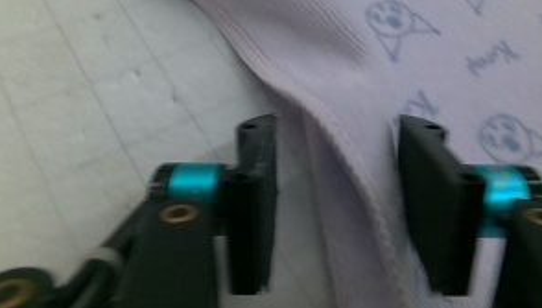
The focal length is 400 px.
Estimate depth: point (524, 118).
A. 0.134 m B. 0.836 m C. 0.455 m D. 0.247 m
A. 0.134 m
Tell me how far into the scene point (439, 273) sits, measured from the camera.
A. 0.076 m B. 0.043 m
A. 0.076 m
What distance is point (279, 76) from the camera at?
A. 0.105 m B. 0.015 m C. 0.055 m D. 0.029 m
A. 0.105 m
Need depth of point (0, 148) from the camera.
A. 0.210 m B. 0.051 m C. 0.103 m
C. 0.103 m
